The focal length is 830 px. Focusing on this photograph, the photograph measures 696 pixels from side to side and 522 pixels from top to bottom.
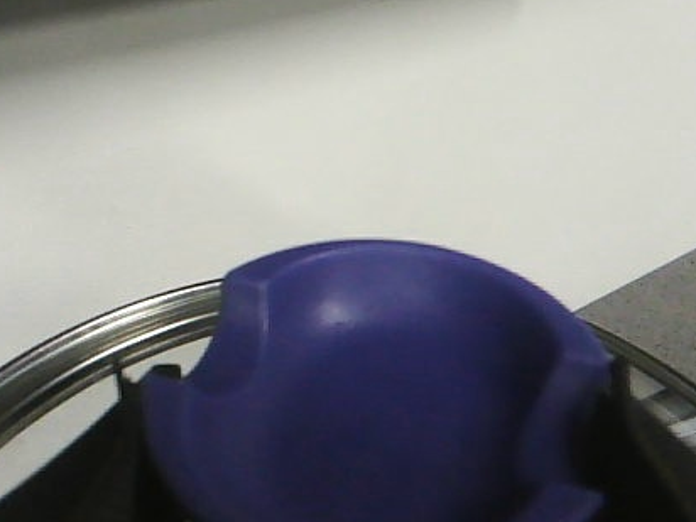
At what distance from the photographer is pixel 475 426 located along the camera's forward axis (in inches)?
4.31

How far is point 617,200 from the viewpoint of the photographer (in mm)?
586

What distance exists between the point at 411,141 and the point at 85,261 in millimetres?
185

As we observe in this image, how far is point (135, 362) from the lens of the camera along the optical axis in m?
0.20

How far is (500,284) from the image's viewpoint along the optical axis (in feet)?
0.40

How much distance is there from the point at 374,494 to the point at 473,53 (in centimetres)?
39.2

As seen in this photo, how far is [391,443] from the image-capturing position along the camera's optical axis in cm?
10.8

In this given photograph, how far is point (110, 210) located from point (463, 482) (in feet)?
1.00

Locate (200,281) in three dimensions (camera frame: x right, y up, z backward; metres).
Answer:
(-0.074, -0.010, -0.420)

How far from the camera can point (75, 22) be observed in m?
0.34

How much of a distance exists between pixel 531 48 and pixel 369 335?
1.317ft

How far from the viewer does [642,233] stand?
0.62 m

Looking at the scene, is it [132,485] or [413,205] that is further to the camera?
[413,205]

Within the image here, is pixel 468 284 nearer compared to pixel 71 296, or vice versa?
pixel 468 284

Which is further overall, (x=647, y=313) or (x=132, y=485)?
(x=647, y=313)

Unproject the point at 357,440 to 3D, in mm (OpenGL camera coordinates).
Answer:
(1, -23, -108)

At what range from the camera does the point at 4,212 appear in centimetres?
35.2
